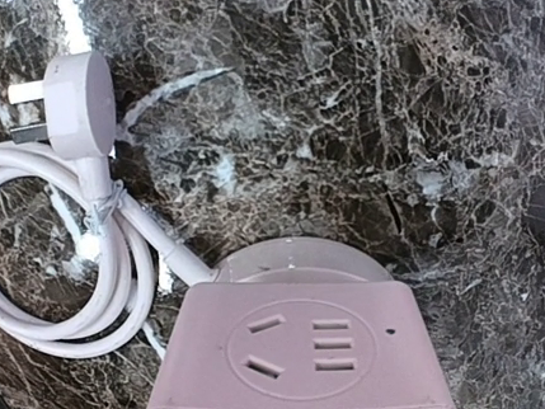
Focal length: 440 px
<question>From the camera, how far is the point at <346, 221>? Use mm.</question>
<answer>169</answer>
<question>From where this photo was taken, how far away is the point at <402, 234>? Use mm.</question>
<answer>170</answer>
<question>Please give distance of the point at <12, 57> from the point at <346, 221>. Use mm.</question>
<answer>152</answer>
